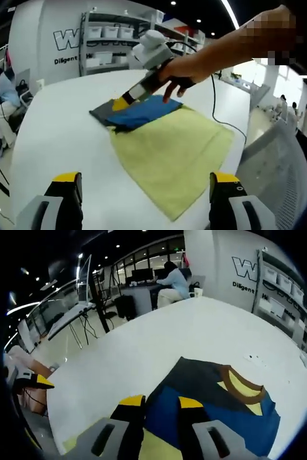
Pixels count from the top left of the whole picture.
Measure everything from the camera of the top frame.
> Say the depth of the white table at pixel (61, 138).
23.6 centimetres.
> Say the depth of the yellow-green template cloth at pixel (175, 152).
25.8 centimetres.
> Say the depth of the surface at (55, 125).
27.4 centimetres.
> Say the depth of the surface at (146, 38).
19.8 centimetres.
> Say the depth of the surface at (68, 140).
23.7 centimetres.
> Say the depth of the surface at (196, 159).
24.3 centimetres.
